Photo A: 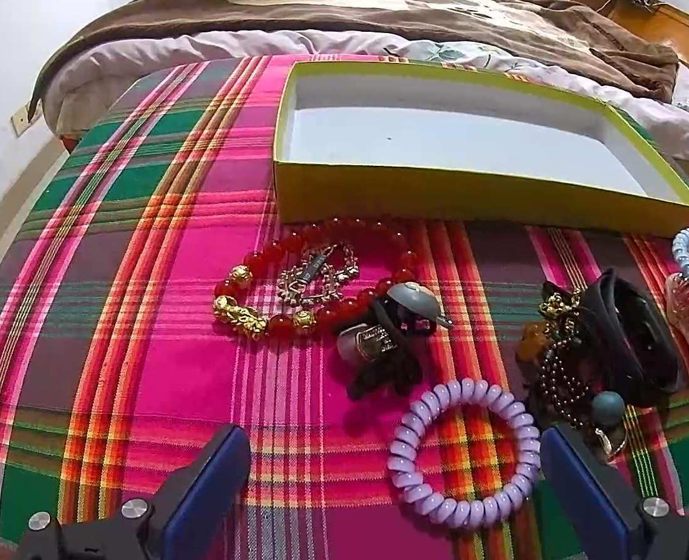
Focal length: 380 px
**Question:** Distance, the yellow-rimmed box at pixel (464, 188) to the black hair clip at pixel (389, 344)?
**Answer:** Roughly 8.9 centimeters in a straight line.

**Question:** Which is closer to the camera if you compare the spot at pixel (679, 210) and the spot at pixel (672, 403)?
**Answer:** That's the spot at pixel (672, 403).

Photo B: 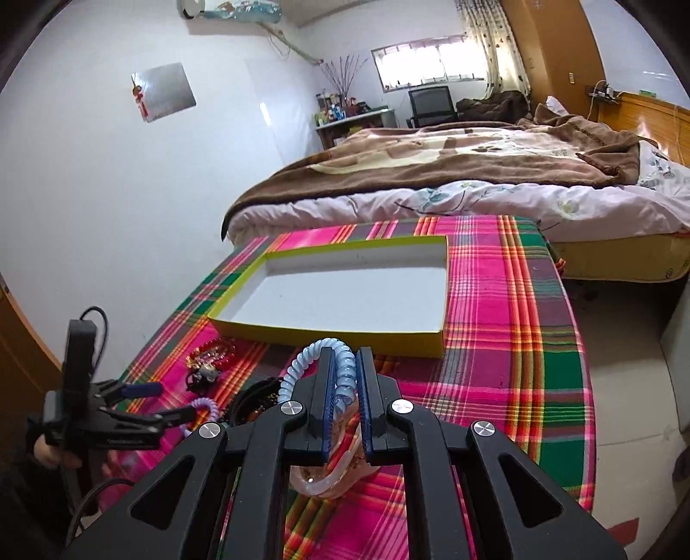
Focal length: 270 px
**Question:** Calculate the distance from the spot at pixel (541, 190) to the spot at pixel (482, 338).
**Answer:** Straight line: 56.1 centimeters.

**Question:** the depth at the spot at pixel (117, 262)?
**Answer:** 99.5 centimeters from the camera.

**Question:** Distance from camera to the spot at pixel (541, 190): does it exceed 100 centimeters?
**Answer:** nope

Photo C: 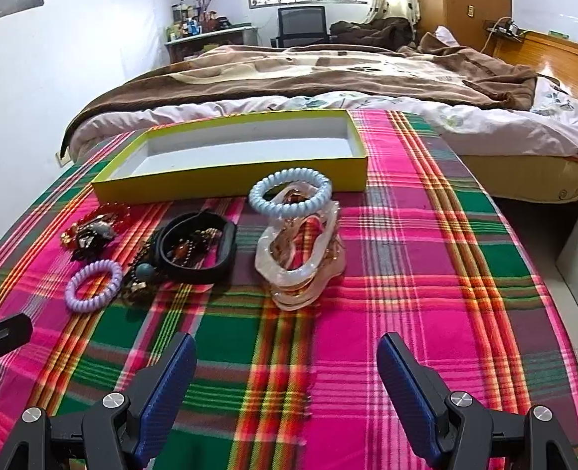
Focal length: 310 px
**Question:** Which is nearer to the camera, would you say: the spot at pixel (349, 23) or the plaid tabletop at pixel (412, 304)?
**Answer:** Looks like the plaid tabletop at pixel (412, 304).

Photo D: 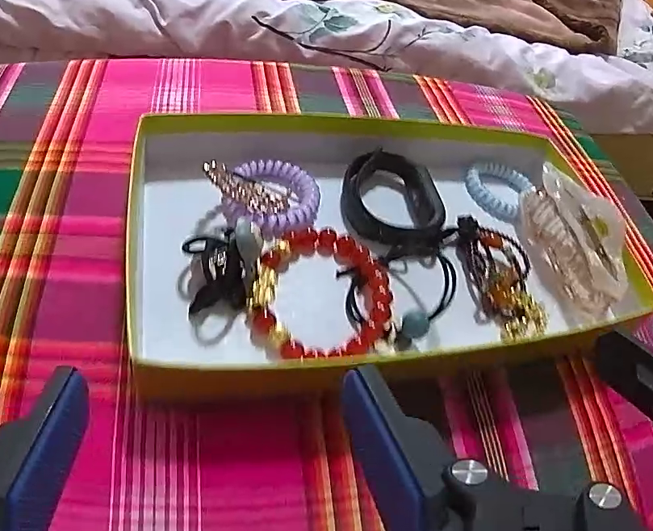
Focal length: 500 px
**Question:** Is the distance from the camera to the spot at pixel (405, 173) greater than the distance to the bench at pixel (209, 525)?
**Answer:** yep

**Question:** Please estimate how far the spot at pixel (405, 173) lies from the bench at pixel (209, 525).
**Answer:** Straight line: 21.6 centimeters.

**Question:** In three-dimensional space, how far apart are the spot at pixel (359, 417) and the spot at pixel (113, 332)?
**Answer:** The distance is about 13.0 centimeters.

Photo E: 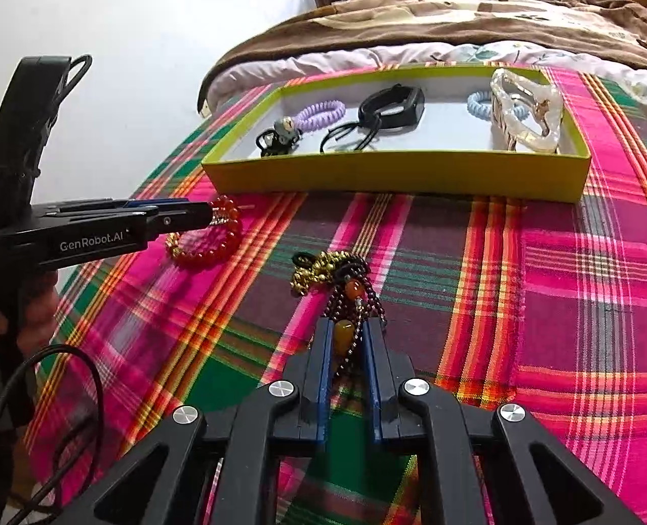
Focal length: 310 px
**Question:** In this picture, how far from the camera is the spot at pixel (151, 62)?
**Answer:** It's roughly 109.6 centimeters from the lens.

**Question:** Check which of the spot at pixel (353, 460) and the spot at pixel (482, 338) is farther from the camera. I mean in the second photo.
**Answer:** Looks like the spot at pixel (482, 338).

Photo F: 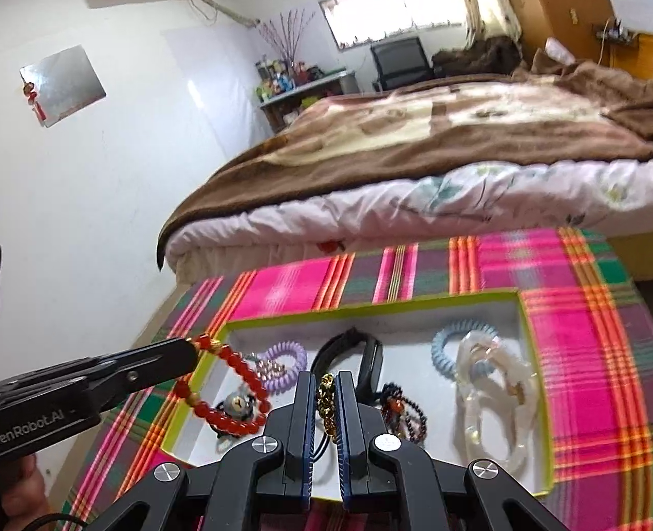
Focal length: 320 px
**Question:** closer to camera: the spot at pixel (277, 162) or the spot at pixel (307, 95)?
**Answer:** I'd say the spot at pixel (277, 162).

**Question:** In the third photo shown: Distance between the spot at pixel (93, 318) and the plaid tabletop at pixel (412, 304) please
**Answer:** About 21.4 centimeters, straight-line.

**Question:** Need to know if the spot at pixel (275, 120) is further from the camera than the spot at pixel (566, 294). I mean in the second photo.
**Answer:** yep

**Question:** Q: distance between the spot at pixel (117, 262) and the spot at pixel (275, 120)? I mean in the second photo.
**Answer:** It comes to 170.3 centimeters.

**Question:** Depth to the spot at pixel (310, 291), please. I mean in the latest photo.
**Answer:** Roughly 35.6 centimeters from the viewpoint.

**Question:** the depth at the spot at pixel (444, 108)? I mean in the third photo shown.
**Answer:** Approximately 69.4 centimeters.

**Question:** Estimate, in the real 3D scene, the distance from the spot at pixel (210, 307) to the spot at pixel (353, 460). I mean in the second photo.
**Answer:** Straight line: 35.2 centimeters.

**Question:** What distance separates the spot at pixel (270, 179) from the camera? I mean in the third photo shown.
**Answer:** Approximately 21.8 centimeters.

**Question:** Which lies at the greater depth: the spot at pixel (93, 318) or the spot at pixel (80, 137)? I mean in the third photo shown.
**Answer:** The spot at pixel (80, 137) is further away.

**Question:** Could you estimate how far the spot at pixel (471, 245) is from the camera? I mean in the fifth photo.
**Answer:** Estimated at 14.9 centimeters.

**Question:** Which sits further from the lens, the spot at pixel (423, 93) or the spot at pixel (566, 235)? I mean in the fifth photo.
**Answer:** The spot at pixel (423, 93), I'd say.

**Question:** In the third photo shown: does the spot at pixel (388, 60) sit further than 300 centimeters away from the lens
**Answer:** nope

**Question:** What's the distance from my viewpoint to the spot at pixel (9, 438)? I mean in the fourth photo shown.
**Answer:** Close to 7.6 centimeters.

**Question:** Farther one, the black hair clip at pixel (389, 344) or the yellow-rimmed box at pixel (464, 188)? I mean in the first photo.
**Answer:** The yellow-rimmed box is the more distant one.

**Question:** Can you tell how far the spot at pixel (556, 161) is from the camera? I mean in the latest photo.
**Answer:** Somewhere near 50.9 centimeters.

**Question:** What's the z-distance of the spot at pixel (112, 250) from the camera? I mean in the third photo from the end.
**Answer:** Somewhere near 22.1 centimeters.

